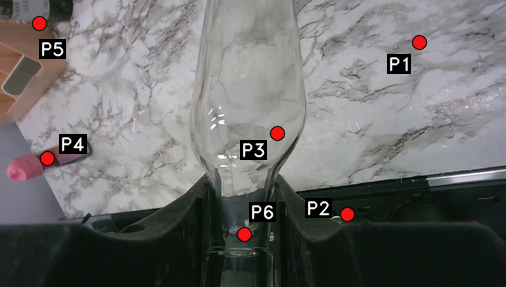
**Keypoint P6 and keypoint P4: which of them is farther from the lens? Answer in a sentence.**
Between keypoint P4 and keypoint P6, the one that lies farther from the camera is keypoint P4.

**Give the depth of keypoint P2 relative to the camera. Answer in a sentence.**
From the look of it, keypoint P2 is 313 millimetres from the camera.

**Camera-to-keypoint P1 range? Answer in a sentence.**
The depth of keypoint P1 is 231 millimetres.

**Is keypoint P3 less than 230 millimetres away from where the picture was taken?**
yes

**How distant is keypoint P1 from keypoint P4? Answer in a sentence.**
As the crow flies, keypoint P4 to keypoint P1 is 594 millimetres.

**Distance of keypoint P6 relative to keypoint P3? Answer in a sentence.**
The estimated distance from keypoint P6 to keypoint P3 is 49 millimetres.

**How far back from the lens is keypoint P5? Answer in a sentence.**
The distance between the lens and keypoint P5 is 466 millimetres.

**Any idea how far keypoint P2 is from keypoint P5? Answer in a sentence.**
The estimated distance from keypoint P5 to keypoint P2 is 609 millimetres.

